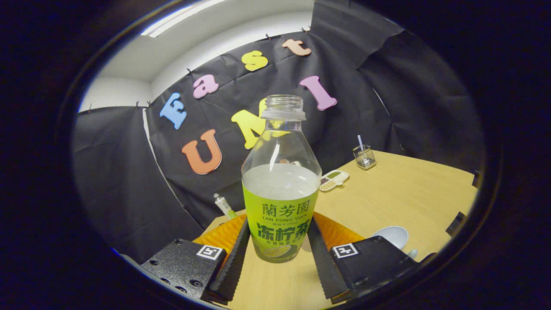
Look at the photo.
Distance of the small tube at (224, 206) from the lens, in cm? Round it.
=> 60 centimeters.
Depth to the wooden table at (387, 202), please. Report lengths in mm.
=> 282 millimeters.
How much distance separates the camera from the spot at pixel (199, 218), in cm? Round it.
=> 82 centimeters.
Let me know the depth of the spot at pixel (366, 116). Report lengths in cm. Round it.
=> 78 centimeters.
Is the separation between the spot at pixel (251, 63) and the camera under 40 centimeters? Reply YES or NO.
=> NO.
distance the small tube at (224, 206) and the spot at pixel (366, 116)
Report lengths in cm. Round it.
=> 108 centimeters.
